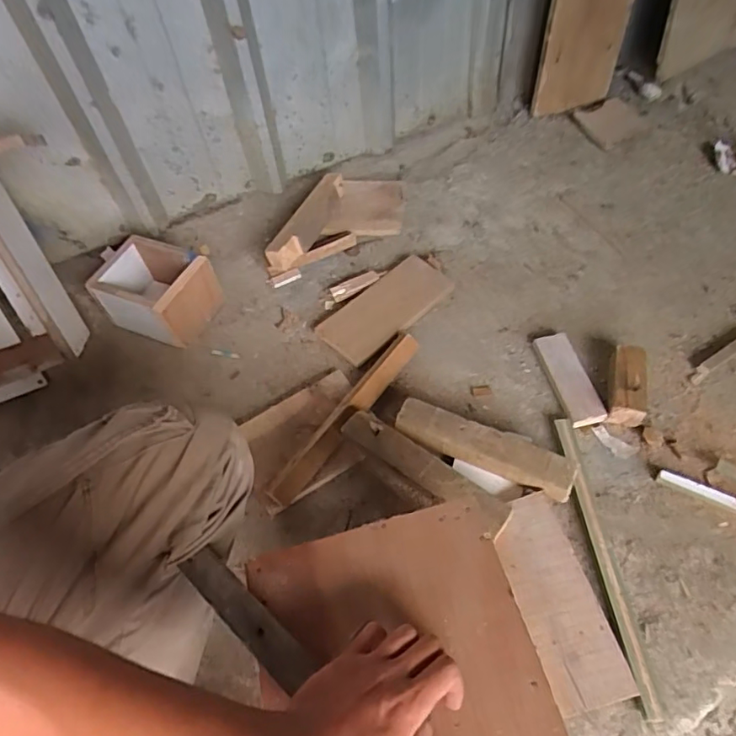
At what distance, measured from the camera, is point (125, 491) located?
0.437 m

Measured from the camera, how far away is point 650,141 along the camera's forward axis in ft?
3.755

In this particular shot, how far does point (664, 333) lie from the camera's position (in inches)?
34.11

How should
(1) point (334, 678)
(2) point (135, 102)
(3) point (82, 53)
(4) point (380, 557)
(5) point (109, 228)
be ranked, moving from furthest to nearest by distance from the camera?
1. (5) point (109, 228)
2. (2) point (135, 102)
3. (3) point (82, 53)
4. (4) point (380, 557)
5. (1) point (334, 678)

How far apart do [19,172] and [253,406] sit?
533 mm

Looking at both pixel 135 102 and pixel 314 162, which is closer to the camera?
pixel 135 102

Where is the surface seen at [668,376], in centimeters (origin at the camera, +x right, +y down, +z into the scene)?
(45.4, 1.3, 82.4)

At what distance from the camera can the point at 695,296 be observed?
907mm

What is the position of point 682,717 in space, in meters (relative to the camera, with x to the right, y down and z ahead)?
(0.340, 0.378, 0.589)

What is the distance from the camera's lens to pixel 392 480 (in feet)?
2.493

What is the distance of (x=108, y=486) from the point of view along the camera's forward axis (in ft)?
1.420

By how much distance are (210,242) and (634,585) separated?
91.1cm

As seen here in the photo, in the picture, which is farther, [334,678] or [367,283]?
[367,283]

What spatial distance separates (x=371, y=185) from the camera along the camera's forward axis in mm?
1115

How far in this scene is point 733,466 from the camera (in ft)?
2.393

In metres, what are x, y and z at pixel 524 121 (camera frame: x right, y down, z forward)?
(0.351, -0.554, 1.224)

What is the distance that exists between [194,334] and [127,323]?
4.24 inches

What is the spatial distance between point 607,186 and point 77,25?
0.937 metres

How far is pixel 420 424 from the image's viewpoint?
2.430 feet

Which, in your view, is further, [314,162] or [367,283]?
[314,162]

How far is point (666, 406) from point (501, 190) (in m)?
0.535

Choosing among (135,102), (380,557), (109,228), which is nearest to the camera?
(380,557)

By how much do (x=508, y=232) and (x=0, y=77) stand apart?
2.759ft
